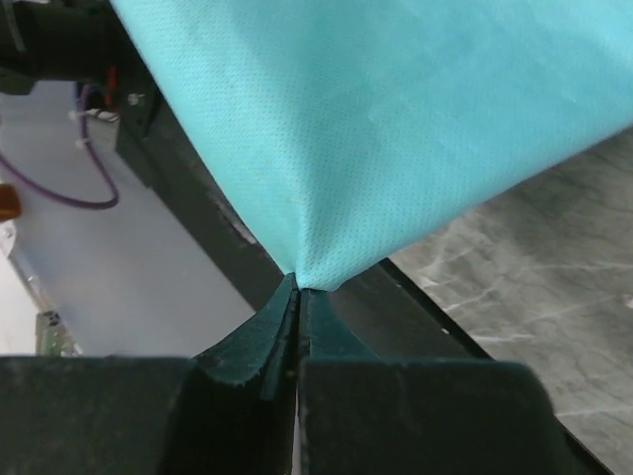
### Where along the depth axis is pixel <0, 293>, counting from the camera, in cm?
About 90.0 centimeters.

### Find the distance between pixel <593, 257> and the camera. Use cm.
About 18.7 centimeters.

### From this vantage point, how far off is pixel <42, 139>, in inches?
About 21.6 inches.

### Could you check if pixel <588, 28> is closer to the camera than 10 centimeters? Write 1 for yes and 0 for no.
0

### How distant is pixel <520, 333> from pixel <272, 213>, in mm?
About 157 millimeters.

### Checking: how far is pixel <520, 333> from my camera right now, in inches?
About 8.5 inches.

